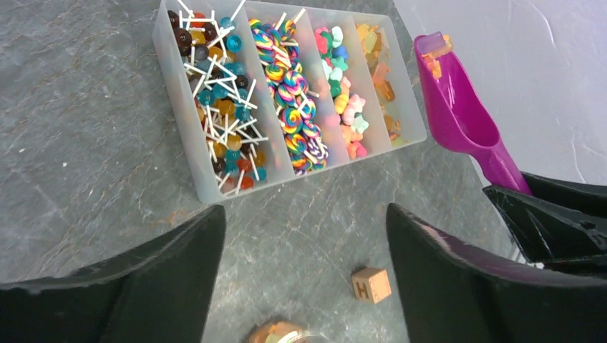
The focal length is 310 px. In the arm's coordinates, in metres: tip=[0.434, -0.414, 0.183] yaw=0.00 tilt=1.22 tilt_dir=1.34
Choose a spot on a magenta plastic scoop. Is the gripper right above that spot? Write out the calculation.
Magenta plastic scoop: pixel (473, 136)
Going straight down, the gripper lands at: (209, 234)
Error right in the image ~ 0.209 m
Error up in the image ~ 0.092 m
Image right, in the arm's axes = (cos(yaw), sin(yaw)) = (cos(0.00), sin(0.00)) = (1.000, 0.000)
Image up, in the arm's axes = (-sin(yaw), cos(yaw)) = (0.000, 1.000)
Move = error right * image right + error up * image up = 0.209 * (1.000, 0.000) + 0.092 * (0.000, 1.000) = (0.209, 0.092) m
Goal = tip + move = (0.434, -0.414) + (0.209, 0.092) = (0.643, -0.322) m
Distance to move = sqrt(0.209**2 + 0.092**2) = 0.228 m
Lined up (within 0.02 m)? 0.228 >= 0.02, so no
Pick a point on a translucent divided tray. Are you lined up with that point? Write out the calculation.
Translucent divided tray: pixel (317, 18)
Going straight down, the gripper lands at: (209, 234)
Error right in the image ~ 0.085 m
Error up in the image ~ 0.237 m
Image right, in the arm's axes = (cos(yaw), sin(yaw)) = (cos(0.00), sin(0.00)) = (1.000, 0.000)
Image up, in the arm's axes = (-sin(yaw), cos(yaw)) = (0.000, 1.000)
Move = error right * image right + error up * image up = 0.085 * (1.000, 0.000) + 0.237 * (0.000, 1.000) = (0.085, 0.237) m
Goal = tip + move = (0.434, -0.414) + (0.085, 0.237) = (0.519, -0.177) m
Distance to move = sqrt(0.085**2 + 0.237**2) = 0.252 m
Lined up (within 0.02 m)? 0.252 >= 0.02, so no
